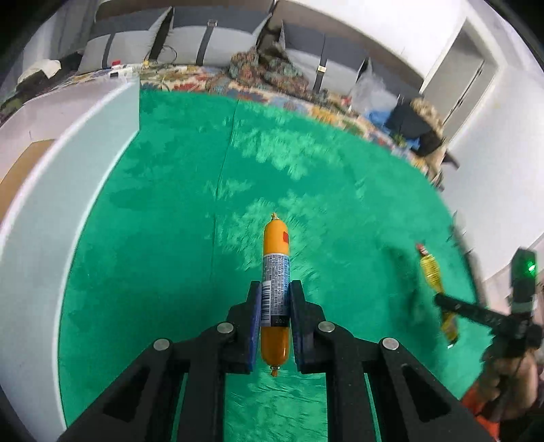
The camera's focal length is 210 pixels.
- Which object, pixel (161, 291) or pixel (233, 199), has more distance to the camera?
- Pixel (233, 199).
- Which object, pixel (149, 334) or pixel (241, 328), has more distance to the camera?
- Pixel (149, 334).
- Which object, pixel (327, 69) or pixel (345, 264), has more distance to the camera?
- Pixel (327, 69).
- Where along the depth axis is pixel (353, 96), counting from the camera?
- 102.0 cm.
- How far is pixel (241, 328) located from pixel (345, 264)?
- 20.3 cm.
- Pixel (233, 199) and pixel (327, 69): distance?
- 120.2 cm.
